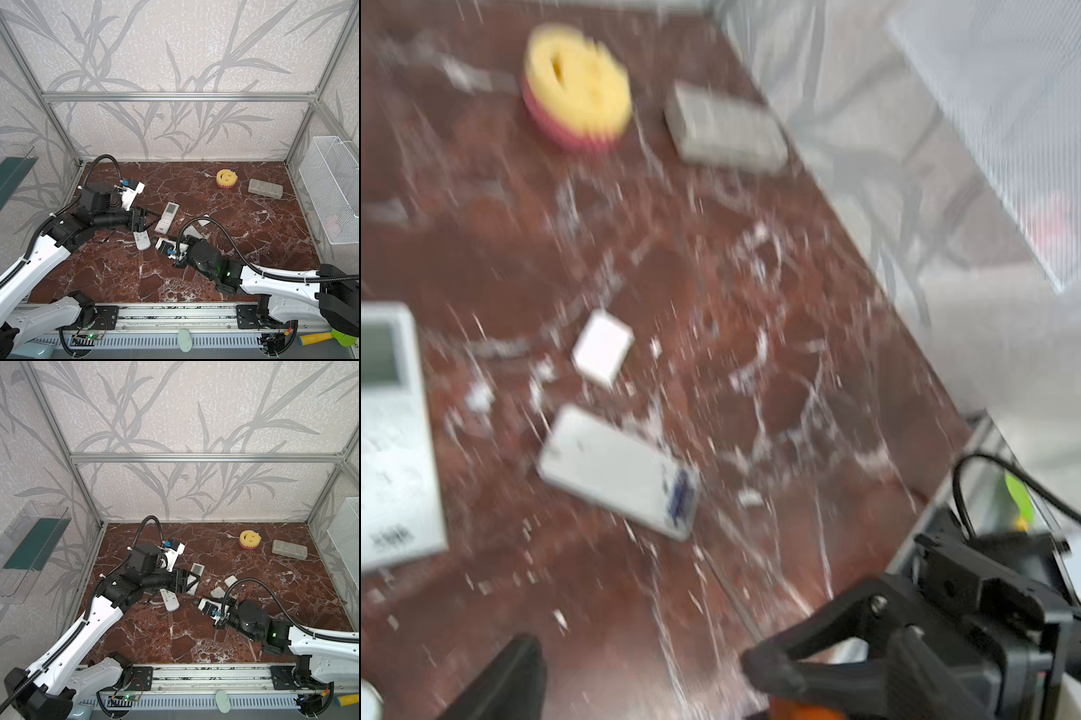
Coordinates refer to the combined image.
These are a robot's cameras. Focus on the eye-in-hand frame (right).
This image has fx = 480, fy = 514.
The distance from the fingertips to the face-down remote at column 619, row 472 is 29 cm.
The remaining forward travel before the fingers are even with the small white cover at column 603, row 346 is 33 cm.
To be in line with the small white cover at column 603, row 346, the fingertips should slide 9 cm left.
